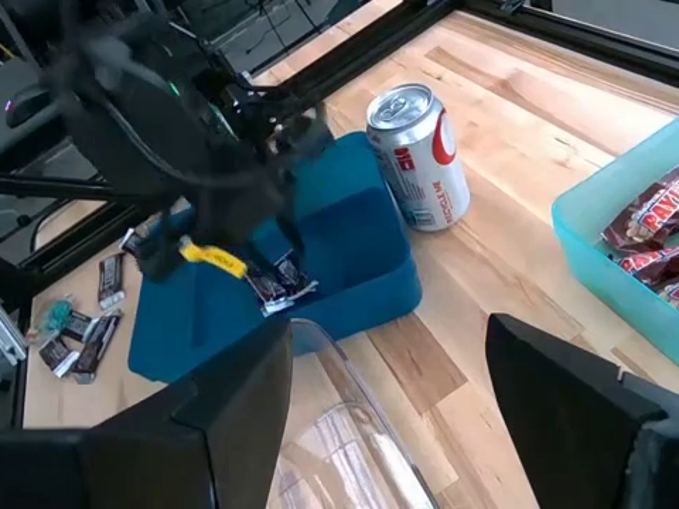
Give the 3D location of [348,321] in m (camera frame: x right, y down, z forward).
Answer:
(0.008, 0.054, 0.373)

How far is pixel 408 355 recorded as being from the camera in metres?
0.361

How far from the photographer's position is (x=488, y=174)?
439 mm

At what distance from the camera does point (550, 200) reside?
39.2 cm

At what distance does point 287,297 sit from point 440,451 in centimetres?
18.9

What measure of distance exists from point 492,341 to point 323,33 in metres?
0.786

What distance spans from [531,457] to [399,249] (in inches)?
13.61

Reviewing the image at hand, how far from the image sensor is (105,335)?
0.518 meters

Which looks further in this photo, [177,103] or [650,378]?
[650,378]

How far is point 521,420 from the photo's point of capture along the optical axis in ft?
0.286

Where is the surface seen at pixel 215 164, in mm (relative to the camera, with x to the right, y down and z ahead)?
(-74, -54, 278)

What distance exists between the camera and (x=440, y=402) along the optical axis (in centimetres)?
32.8

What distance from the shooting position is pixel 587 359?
0.256 ft

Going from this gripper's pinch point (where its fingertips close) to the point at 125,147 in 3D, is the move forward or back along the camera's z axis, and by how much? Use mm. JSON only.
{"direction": "forward", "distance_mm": 138}

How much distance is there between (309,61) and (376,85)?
0.168m

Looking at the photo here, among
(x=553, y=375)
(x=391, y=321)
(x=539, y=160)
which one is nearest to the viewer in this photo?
(x=553, y=375)

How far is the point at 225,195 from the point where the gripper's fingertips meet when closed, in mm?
209

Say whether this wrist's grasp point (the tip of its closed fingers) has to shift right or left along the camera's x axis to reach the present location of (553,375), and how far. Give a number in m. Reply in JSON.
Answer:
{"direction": "right", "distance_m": 0.022}

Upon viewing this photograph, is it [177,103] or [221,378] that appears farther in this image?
[177,103]

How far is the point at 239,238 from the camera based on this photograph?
12.42 inches

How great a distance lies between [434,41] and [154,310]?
0.495 meters

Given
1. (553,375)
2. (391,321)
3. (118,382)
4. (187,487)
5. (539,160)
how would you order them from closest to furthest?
1. (187,487)
2. (553,375)
3. (391,321)
4. (539,160)
5. (118,382)

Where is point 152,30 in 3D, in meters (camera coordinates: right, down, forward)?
(-0.117, -0.140, 0.288)

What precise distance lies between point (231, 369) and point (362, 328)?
31.5 centimetres

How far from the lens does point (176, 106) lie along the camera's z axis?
246mm

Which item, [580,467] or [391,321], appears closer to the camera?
[580,467]

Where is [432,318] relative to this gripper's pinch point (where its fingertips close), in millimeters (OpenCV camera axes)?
(61, 34, 263)
